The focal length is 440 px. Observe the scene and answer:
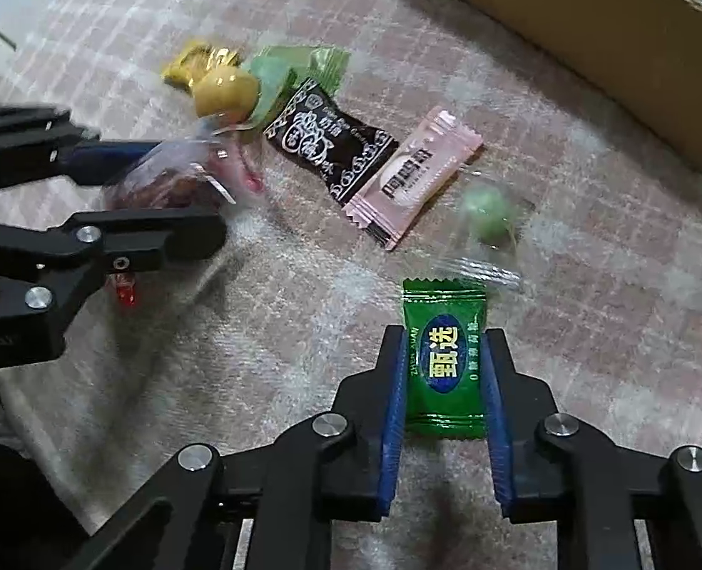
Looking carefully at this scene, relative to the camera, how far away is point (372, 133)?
5.72 inches

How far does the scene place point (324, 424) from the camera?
8.3 cm

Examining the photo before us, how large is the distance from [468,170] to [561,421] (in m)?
0.09

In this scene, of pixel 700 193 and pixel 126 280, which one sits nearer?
pixel 700 193

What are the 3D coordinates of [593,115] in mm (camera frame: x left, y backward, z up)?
(-80, -124, 57)

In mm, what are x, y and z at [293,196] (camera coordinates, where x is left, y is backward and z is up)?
(21, -156, 31)

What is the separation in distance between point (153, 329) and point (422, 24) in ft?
0.54

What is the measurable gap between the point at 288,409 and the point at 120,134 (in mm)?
166

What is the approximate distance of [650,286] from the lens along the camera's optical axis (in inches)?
4.34

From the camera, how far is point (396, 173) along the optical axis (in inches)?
5.48

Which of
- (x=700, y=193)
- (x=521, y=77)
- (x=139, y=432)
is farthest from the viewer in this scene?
(x=139, y=432)

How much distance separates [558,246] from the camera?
0.401 feet

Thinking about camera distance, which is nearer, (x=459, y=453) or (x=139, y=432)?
(x=459, y=453)

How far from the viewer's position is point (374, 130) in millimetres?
145

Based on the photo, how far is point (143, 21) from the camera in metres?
0.22

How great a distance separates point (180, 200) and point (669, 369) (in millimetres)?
166

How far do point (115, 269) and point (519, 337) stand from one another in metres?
0.12

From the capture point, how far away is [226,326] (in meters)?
0.15

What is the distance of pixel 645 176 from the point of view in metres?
0.12

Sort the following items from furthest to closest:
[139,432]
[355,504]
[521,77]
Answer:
[139,432], [521,77], [355,504]

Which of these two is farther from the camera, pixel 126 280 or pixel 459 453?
pixel 126 280

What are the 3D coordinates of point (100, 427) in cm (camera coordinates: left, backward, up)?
(11.7, -17.1, -6.7)
